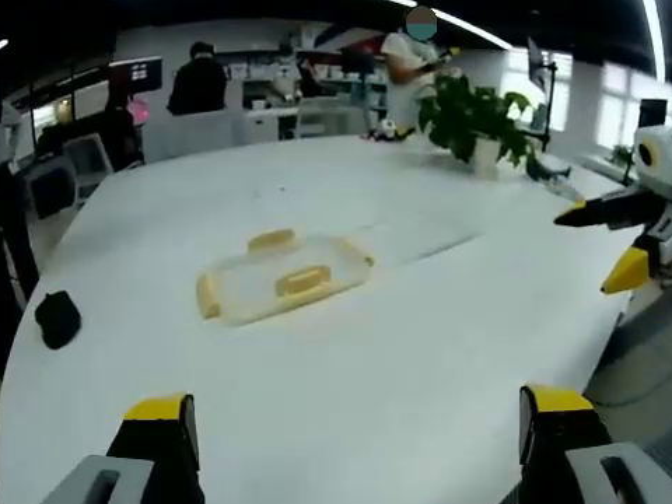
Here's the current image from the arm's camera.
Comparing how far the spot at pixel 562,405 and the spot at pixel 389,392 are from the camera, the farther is the spot at pixel 389,392.
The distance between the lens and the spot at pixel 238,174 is 28.5 inches.
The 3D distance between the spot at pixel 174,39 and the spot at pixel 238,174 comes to 156.6 inches.
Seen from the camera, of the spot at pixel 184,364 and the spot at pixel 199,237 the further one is the spot at pixel 199,237.
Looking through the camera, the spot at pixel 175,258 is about 14.7 inches away.
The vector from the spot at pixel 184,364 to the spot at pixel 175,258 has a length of 7.7 inches.
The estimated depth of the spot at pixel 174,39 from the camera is 111.8 inches.
